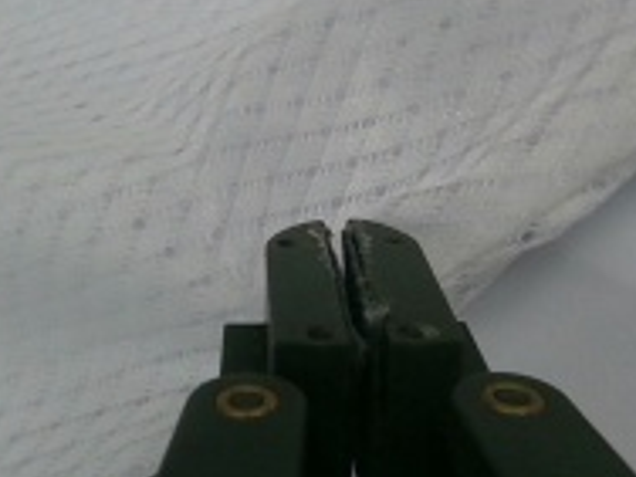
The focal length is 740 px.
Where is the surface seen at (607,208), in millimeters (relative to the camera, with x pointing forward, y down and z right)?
(124, -5, 48)

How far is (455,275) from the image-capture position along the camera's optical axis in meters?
0.12

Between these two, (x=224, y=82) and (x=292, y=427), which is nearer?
(x=292, y=427)

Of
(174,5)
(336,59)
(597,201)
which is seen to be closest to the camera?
(597,201)

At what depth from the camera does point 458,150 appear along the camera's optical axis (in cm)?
13.1

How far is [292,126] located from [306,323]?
0.07m

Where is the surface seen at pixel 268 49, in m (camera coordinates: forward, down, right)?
(0.150, -0.038, -0.010)

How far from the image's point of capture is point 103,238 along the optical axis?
14.3 centimetres

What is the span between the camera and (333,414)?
7.9cm

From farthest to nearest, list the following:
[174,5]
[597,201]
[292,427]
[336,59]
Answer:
[174,5] → [336,59] → [597,201] → [292,427]

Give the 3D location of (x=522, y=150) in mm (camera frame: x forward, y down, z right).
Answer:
(127, -15, 35)

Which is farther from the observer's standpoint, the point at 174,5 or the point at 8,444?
the point at 174,5

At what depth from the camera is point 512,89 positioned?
13.2 centimetres

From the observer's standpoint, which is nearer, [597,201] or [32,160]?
[597,201]

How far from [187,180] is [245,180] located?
1.2cm

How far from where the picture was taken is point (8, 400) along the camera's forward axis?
0.14 meters

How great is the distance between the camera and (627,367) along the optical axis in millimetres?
123

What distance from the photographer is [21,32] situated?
183mm

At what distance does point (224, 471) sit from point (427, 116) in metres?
0.09

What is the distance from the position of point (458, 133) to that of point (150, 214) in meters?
0.06

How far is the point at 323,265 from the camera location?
96 mm

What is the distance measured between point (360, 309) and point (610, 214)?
0.180 ft
